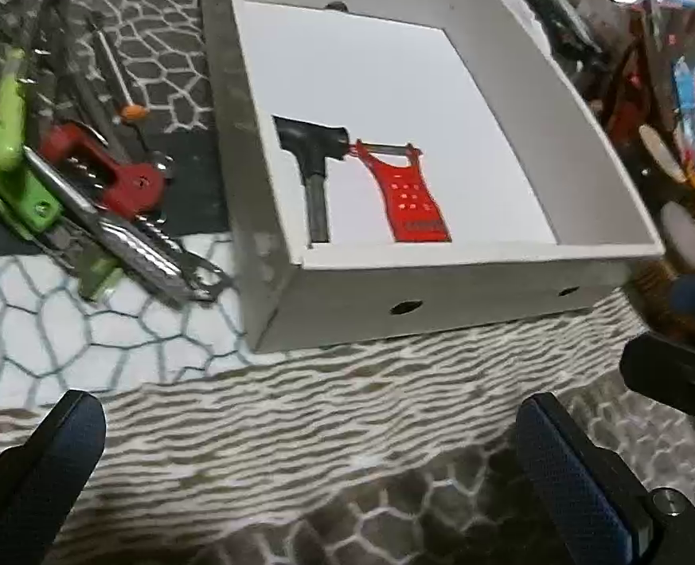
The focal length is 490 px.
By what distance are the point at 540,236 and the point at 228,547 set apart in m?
0.369

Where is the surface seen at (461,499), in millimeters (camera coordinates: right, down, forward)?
(75, 139, 290)

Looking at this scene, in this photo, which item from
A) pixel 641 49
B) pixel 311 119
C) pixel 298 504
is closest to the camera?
pixel 298 504

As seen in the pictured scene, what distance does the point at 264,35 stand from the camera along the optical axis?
1.425ft

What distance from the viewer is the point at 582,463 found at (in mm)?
85

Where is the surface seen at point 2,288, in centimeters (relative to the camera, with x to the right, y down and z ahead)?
(-20.1, 0.6, 23.8)

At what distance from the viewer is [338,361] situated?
0.306m

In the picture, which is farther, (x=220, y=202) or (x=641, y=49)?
(x=641, y=49)

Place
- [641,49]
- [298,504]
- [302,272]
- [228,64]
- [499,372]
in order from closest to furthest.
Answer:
[302,272] → [298,504] → [228,64] → [499,372] → [641,49]

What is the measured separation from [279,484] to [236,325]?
0.320 feet

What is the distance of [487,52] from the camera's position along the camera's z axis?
49.5cm

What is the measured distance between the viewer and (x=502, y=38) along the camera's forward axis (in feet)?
1.543

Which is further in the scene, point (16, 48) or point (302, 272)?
point (16, 48)

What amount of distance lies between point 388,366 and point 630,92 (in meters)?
0.451

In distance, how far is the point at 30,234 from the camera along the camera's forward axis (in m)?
0.254

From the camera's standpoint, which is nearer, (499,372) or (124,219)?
(124,219)

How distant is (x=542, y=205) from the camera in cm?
45.5

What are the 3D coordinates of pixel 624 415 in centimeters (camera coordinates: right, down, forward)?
(25.1, 12.2, 38.2)

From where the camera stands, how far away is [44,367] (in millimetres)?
230

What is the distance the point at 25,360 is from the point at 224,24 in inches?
10.70

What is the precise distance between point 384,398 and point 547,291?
0.137 meters

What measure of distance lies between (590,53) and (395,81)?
258 millimetres

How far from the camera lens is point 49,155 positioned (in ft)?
0.855
